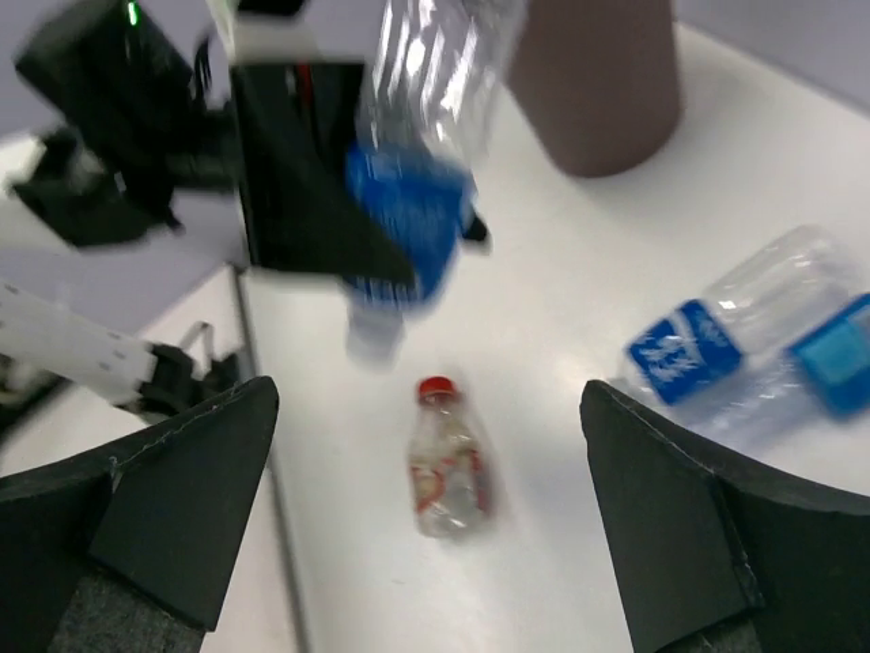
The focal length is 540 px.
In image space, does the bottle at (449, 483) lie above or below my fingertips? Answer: below
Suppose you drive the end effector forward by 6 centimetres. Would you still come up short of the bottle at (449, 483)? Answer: yes
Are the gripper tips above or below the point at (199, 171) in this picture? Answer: below
